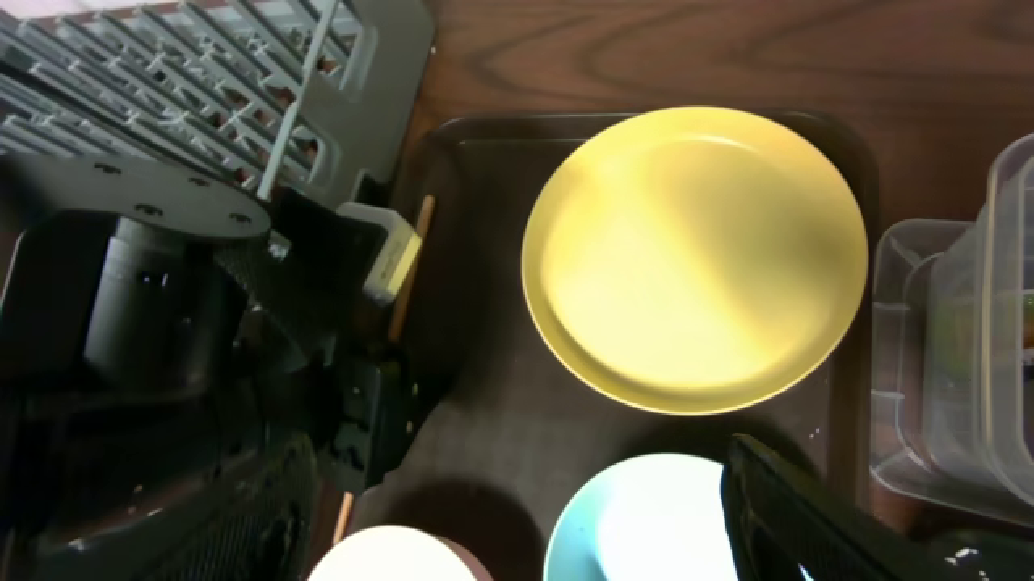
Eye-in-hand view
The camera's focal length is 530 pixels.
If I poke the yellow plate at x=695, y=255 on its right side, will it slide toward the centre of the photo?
Yes
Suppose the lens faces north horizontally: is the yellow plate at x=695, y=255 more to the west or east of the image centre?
East
